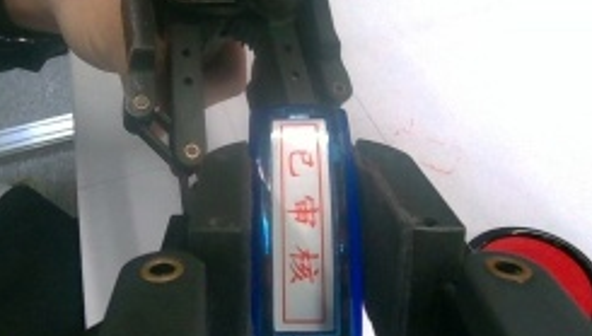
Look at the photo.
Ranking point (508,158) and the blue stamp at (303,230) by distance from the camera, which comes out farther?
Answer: point (508,158)
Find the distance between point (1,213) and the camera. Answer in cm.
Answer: 35.9
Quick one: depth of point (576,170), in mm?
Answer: 333
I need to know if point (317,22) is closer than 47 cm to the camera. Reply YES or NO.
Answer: YES
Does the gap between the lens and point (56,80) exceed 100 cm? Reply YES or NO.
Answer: YES
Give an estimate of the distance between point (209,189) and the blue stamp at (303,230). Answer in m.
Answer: 0.017
